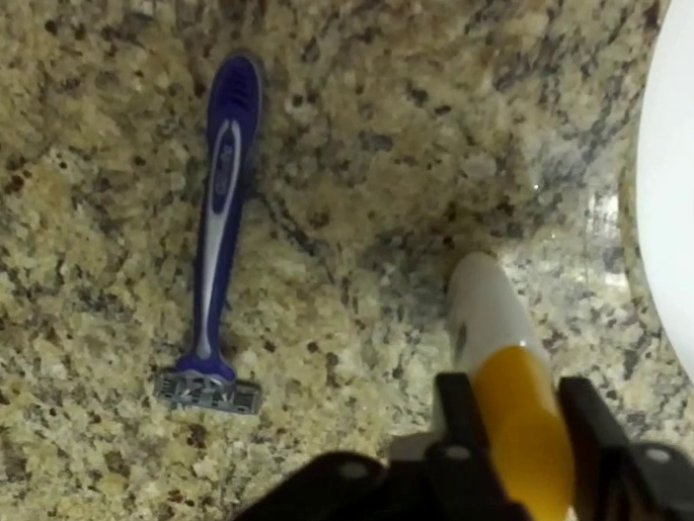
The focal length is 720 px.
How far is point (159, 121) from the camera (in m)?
0.244
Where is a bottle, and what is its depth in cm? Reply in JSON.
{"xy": [499, 351], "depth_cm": 17.8}
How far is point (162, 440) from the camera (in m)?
0.287
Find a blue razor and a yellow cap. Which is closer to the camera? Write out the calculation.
Blue razor: pixel (200, 384), depth ≈ 26.4 cm
Yellow cap: pixel (530, 443), depth ≈ 14.9 cm
Compare the depths: 14.9 < 26.4
Closer to the camera: yellow cap
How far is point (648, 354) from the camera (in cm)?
26.3
